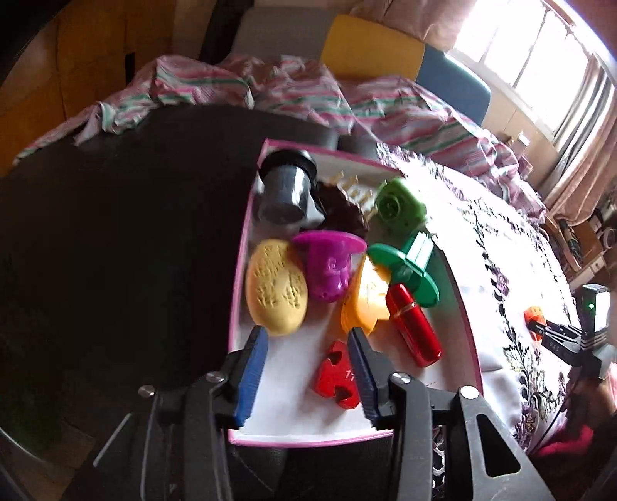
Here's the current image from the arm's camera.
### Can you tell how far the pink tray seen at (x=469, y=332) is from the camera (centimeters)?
The camera is 16.5 cm from the pink tray seen at (x=469, y=332).

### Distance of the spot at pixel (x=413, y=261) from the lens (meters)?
About 0.180 m from the camera.

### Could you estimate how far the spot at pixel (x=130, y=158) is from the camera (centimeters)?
Approximately 24.8 cm.

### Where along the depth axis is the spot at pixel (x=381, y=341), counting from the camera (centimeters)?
Roughly 17.6 cm from the viewpoint.

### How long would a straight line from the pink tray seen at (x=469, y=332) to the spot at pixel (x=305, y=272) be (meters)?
It's about 0.151 m.

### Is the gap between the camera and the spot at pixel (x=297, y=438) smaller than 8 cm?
No

